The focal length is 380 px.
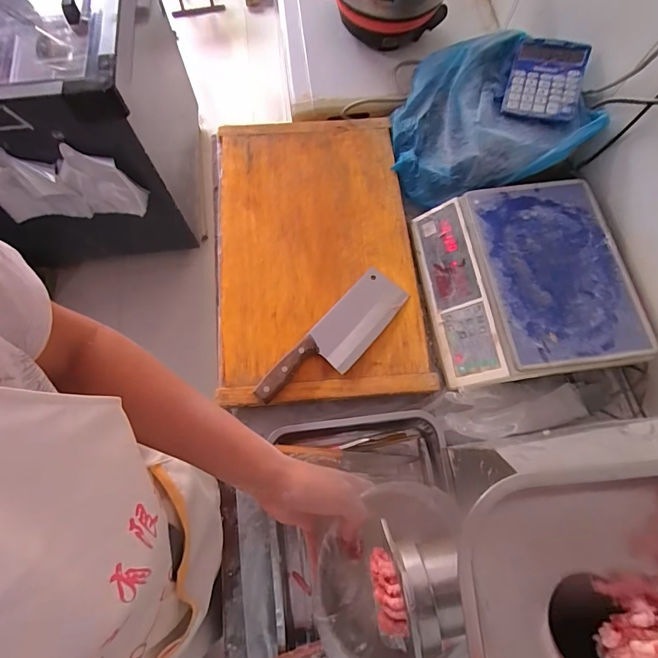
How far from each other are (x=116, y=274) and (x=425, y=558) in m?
1.68

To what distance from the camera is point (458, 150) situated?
0.69m

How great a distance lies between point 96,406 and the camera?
275 millimetres

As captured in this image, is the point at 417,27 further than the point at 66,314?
Yes

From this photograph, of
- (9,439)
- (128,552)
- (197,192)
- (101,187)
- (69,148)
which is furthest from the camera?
(197,192)

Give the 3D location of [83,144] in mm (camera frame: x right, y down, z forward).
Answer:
(-619, -468, 918)

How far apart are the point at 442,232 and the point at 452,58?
334 millimetres

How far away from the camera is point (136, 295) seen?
163.9cm

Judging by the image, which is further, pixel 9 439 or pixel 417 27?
pixel 417 27

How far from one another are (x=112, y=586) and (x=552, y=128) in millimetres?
861

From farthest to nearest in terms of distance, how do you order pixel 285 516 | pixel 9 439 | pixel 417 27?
pixel 417 27 > pixel 285 516 > pixel 9 439

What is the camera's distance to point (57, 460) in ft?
0.77

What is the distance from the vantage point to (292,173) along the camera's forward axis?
2.497 feet

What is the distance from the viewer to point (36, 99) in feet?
2.58

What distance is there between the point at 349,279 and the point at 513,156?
1.181 feet

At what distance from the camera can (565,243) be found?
0.65 metres

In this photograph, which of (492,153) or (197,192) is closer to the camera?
(492,153)

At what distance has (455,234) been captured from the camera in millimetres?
687

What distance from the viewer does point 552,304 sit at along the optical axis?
61.6 centimetres

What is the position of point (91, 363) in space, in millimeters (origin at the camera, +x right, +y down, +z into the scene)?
(-229, 32, 362)

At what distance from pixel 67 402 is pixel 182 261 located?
153.4 cm

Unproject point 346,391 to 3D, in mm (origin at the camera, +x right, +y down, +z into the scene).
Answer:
(28, 100, 631)

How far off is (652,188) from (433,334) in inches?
15.66
